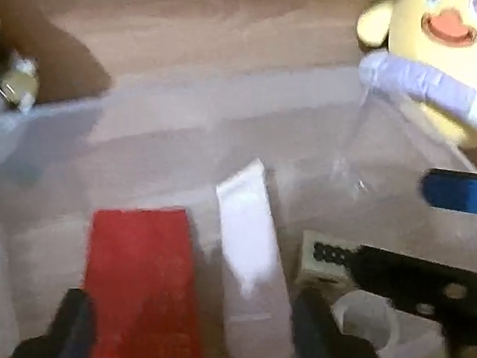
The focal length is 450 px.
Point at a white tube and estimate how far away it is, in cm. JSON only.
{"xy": [258, 314], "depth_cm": 20.8}
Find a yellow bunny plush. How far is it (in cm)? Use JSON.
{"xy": [476, 22], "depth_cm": 25.4}
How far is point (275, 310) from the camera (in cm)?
21.0
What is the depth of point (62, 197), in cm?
23.8
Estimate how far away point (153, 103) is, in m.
0.21
